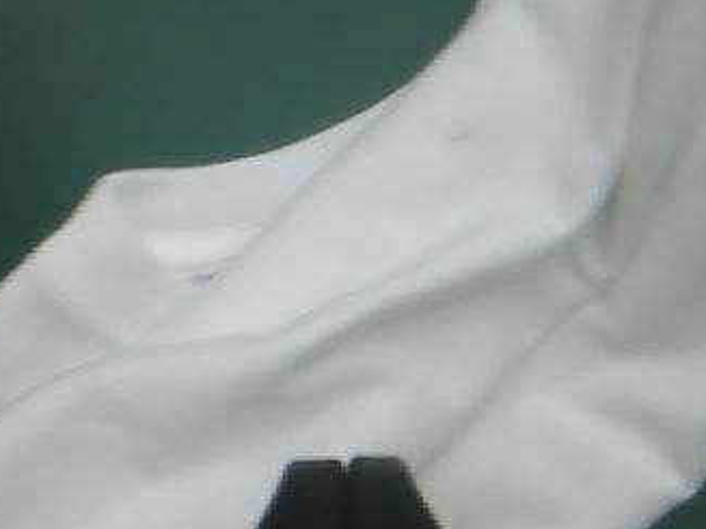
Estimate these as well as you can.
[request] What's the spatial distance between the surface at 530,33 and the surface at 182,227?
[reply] 97mm
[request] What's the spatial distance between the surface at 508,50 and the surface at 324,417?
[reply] 99mm
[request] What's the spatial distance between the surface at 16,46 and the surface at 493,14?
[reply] 117mm
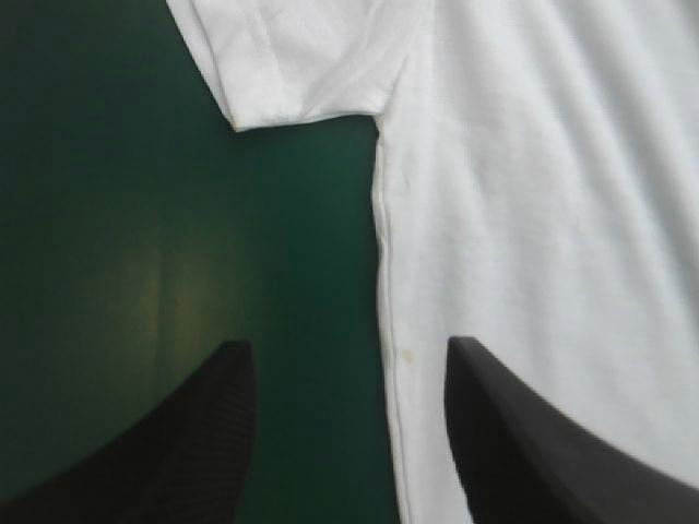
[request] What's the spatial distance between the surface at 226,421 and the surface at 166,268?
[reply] 139mm
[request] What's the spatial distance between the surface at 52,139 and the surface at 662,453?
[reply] 274mm
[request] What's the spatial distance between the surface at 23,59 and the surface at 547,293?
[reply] 235mm
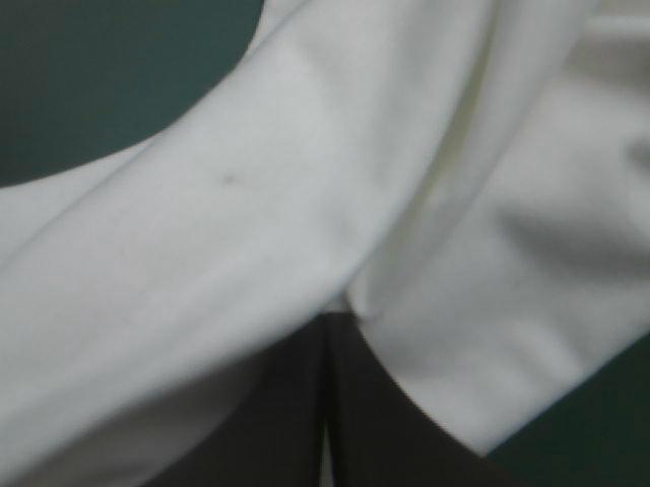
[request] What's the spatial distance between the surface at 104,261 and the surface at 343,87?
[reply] 64mm
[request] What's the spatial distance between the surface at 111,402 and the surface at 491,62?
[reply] 113mm
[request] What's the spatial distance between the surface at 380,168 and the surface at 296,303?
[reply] 36mm
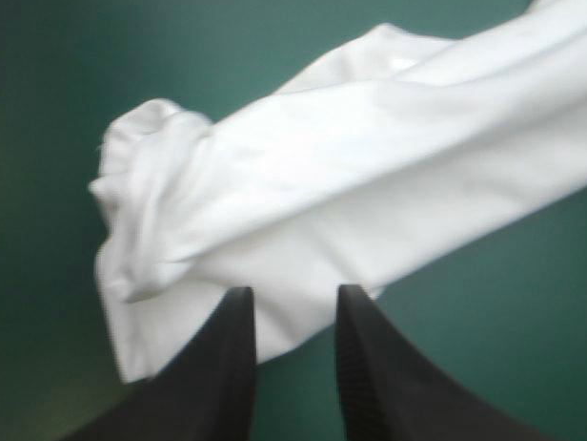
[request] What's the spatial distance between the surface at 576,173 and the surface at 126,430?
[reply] 284mm
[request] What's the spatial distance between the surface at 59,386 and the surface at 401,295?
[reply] 190mm
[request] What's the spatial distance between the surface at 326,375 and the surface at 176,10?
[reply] 225mm
